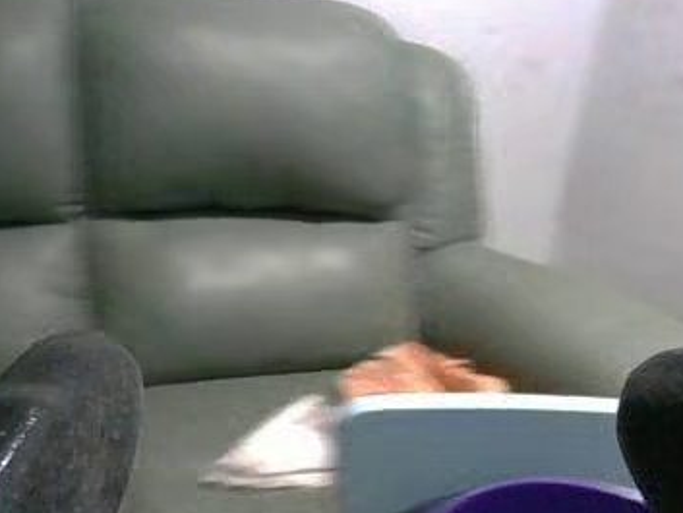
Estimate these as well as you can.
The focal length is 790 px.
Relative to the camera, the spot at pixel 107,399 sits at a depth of 8.5 cm.
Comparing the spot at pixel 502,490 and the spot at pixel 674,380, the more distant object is the spot at pixel 502,490.
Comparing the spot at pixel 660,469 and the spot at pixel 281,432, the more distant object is the spot at pixel 281,432.
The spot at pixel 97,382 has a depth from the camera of 8.4 cm.
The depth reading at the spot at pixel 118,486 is 9.2 cm.
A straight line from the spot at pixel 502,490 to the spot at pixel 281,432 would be 38.2 cm long.
